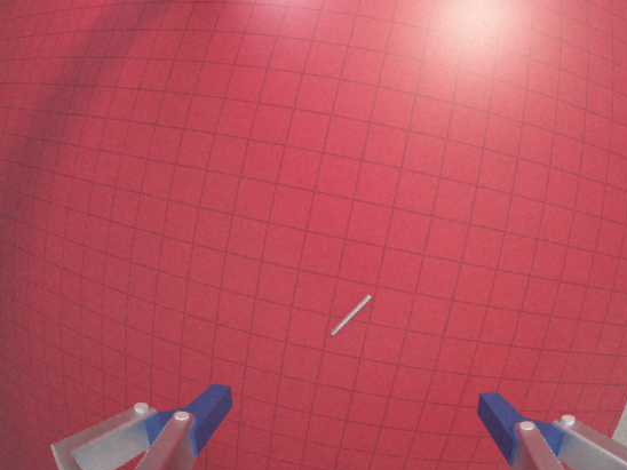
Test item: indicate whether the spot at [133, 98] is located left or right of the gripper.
Left.
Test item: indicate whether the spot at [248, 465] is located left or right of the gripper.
Left.
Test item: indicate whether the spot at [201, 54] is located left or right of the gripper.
Left.
